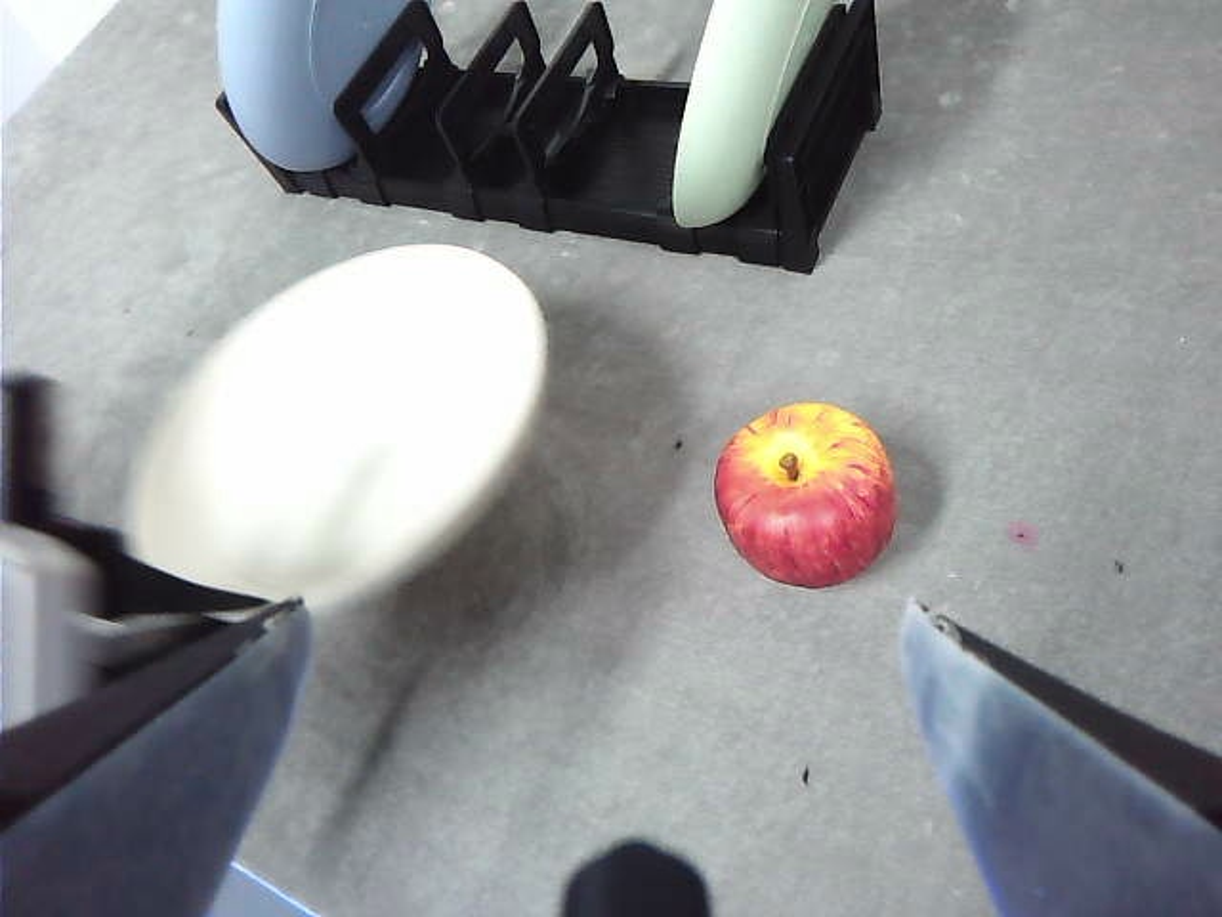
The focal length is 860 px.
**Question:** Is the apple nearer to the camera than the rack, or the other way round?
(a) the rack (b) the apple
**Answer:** (b)

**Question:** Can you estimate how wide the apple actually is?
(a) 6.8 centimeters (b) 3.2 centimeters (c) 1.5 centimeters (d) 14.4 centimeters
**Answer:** (a)

